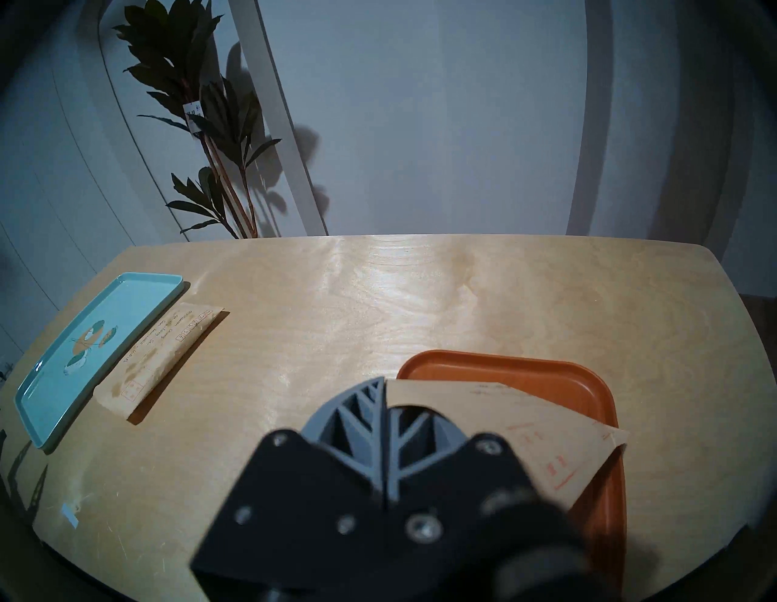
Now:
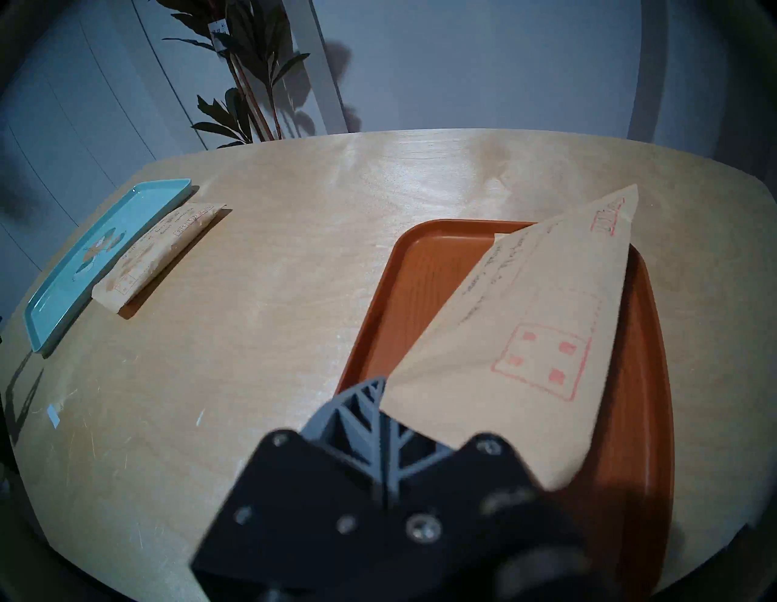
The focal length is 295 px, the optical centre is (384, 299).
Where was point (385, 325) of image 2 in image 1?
hidden
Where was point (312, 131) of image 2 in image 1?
[284, 209]
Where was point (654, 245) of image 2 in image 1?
[597, 339]
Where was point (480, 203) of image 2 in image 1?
[454, 309]
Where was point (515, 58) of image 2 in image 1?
[467, 141]
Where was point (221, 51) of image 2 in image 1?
[196, 133]
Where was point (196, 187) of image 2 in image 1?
[187, 284]
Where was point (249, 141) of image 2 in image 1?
[223, 219]
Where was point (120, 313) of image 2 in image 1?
[129, 420]
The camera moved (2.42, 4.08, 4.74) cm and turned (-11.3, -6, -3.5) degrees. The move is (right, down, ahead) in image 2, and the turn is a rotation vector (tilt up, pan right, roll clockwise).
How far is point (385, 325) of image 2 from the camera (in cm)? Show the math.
In image 1: hidden, so can't triangulate
Depth ≈ 19.5 cm
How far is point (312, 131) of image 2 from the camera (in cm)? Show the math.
In image 1: (284, 209)
Lens distortion: too large to triangulate
Depth ≈ 144.1 cm
